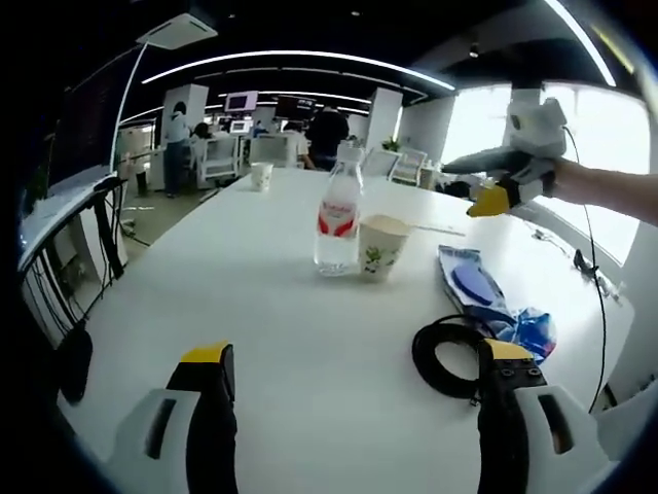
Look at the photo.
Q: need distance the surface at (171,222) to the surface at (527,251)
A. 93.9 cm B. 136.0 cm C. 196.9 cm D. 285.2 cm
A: D
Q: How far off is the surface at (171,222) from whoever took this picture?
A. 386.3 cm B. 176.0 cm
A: B
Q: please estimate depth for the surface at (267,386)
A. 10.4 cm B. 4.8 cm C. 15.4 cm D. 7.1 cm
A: C
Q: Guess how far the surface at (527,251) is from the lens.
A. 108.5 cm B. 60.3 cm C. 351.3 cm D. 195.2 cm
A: B
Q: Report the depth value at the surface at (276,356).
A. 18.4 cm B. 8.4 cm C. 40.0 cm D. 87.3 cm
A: A
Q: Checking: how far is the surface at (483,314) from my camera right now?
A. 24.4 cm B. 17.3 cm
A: A
